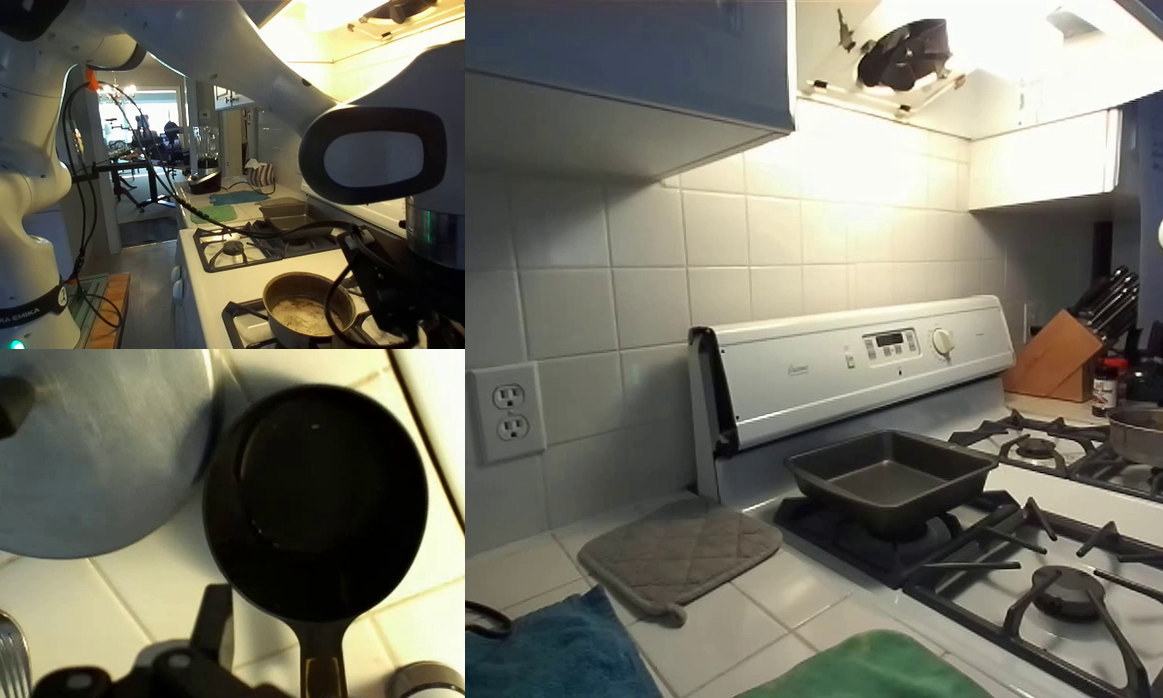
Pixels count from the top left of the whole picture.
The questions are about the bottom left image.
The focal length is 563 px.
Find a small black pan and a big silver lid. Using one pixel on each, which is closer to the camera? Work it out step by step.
Small black pan: at (316, 504), depth ~ 26.5 cm
Big silver lid: at (101, 416), depth ~ 22.2 cm
Compare the depths: 22.2 < 26.5
Closer: big silver lid
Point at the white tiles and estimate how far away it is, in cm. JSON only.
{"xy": [67, 603], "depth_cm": 29.9}
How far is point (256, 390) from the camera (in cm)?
24.3
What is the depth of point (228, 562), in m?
0.239
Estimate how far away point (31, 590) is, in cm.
29.5
